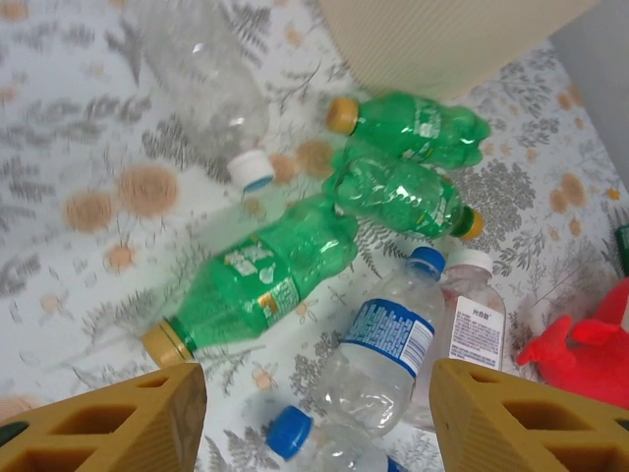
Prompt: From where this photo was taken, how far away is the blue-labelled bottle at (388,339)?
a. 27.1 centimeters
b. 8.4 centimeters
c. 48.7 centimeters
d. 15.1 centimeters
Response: a.

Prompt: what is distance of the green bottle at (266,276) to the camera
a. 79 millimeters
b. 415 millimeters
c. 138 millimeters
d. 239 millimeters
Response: d.

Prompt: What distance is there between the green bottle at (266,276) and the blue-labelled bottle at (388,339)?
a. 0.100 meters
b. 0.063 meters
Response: a.

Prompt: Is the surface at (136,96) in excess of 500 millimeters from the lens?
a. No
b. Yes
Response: a.

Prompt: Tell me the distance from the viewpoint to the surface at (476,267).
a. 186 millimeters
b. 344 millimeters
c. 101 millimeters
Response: b.

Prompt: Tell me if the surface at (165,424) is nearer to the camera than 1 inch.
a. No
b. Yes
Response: a.

